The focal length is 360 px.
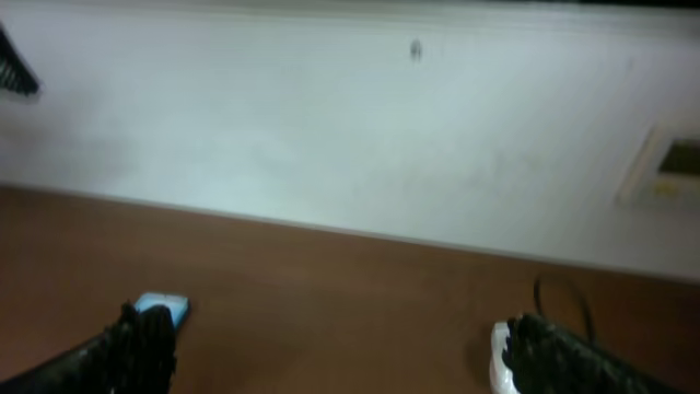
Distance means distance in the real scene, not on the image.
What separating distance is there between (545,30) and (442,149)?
209 mm

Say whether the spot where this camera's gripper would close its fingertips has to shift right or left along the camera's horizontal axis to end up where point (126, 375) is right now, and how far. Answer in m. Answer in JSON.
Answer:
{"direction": "left", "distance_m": 0.048}

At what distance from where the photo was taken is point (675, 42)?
0.442 metres

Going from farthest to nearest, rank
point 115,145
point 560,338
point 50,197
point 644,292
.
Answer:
point 50,197 → point 115,145 → point 644,292 → point 560,338

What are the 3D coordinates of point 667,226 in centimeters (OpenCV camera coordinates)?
(51.8, 4.9, 56.7)

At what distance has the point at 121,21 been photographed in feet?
1.818

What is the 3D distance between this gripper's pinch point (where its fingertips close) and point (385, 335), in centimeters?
43.4

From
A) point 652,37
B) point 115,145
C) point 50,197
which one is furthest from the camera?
point 50,197

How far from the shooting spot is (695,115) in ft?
1.561

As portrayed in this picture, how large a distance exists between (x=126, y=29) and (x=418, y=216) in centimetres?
57.4

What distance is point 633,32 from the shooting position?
1.458 ft

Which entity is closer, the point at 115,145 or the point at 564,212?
the point at 564,212

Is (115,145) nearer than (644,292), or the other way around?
(644,292)

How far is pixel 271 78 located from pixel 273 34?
65 millimetres

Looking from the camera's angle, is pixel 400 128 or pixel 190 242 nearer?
pixel 400 128

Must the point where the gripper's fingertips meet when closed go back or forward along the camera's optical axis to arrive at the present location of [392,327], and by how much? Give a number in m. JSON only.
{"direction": "forward", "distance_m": 0.410}

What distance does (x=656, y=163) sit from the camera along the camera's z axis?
510 millimetres

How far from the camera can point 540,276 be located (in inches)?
23.87

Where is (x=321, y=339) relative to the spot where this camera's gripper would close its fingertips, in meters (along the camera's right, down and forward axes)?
(-0.035, 0.163, 0.391)

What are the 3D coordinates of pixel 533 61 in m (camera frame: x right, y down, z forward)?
(0.255, -0.183, 0.481)

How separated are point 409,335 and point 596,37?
0.466 metres

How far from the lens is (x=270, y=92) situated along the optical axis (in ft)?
1.873

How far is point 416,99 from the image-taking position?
1.756 ft

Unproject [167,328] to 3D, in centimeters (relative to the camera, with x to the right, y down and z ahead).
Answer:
(-4.7, 3.5, 9.3)

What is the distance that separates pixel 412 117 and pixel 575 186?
0.283 m

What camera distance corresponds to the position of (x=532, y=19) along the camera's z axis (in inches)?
17.96

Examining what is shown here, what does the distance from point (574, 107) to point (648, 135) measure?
11.3cm
